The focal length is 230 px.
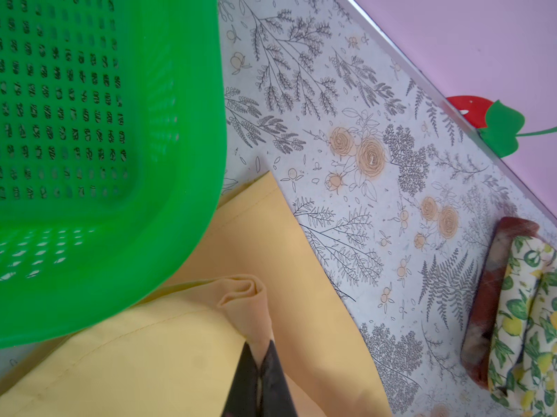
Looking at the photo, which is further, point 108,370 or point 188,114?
point 108,370

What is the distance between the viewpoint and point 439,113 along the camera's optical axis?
0.31m

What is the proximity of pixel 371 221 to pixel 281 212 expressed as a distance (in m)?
0.11

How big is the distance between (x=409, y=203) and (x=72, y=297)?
0.31m

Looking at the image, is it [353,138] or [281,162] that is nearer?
[281,162]

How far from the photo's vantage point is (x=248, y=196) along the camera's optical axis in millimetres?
200

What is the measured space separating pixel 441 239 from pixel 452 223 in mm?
28

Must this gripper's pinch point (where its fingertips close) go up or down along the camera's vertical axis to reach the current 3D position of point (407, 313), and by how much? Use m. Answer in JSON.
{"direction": "down", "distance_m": 0.062}

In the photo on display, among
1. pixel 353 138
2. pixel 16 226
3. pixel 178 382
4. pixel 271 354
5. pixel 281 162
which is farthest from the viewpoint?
pixel 353 138

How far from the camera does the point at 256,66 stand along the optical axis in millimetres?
207

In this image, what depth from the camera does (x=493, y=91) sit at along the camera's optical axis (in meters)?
0.32

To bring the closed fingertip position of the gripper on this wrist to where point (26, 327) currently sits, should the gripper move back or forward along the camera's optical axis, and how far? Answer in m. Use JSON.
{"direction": "back", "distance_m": 0.021}

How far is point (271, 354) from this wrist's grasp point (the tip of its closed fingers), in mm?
14

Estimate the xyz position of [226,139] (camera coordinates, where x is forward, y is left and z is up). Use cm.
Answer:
(9.6, 2.2, 2.7)

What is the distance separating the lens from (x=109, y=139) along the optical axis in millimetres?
153

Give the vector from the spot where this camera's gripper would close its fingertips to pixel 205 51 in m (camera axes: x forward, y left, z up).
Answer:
(0.003, 0.021, 0.114)

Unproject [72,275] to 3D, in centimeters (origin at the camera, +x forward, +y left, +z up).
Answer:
(8.6, 8.3, -2.5)

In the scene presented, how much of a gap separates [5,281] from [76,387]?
11.0 cm

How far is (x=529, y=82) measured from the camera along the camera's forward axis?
0.973ft

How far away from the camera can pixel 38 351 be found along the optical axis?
0.441ft

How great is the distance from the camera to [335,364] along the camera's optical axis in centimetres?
23.3

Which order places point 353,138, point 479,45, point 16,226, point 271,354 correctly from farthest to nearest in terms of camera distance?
point 479,45 → point 353,138 → point 16,226 → point 271,354

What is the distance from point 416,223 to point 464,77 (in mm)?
181

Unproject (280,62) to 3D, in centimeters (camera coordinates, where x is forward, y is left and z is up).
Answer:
(21.7, -0.1, 12.3)

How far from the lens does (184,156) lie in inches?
3.70

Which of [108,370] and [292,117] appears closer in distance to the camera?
[108,370]

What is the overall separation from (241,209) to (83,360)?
0.483ft
